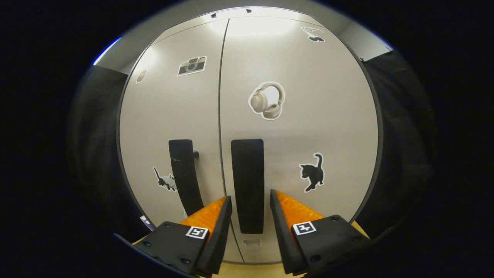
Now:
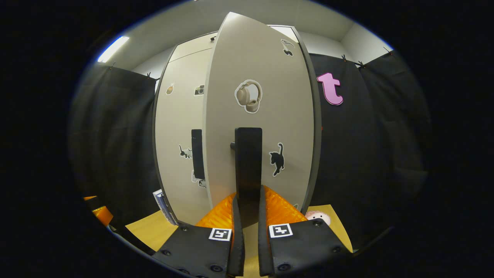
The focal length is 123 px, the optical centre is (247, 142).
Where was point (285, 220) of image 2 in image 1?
on the gripper
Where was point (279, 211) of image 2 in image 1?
on the gripper
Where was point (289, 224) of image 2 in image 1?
on the gripper
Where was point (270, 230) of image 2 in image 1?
on the gripper
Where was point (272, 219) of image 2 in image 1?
on the gripper
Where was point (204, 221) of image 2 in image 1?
on the gripper
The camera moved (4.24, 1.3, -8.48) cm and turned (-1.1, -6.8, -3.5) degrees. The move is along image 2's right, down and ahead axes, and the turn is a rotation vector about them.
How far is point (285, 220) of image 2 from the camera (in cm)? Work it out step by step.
In image 1: it moves with the camera, so can't triangulate
Depth ≈ 6.7 cm
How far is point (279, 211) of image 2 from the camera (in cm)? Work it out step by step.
In image 1: it moves with the camera, so can't triangulate
Depth ≈ 8.0 cm
